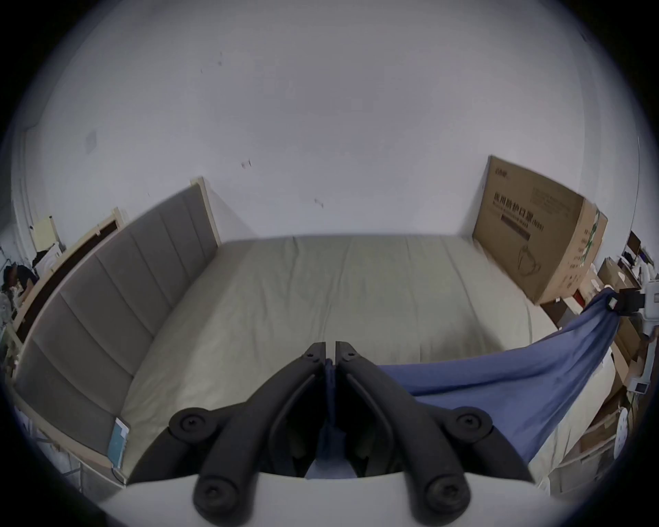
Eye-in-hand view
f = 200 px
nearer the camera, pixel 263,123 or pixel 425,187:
Pixel 263,123
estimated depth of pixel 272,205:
91.0 cm
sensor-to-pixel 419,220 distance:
95.1 cm
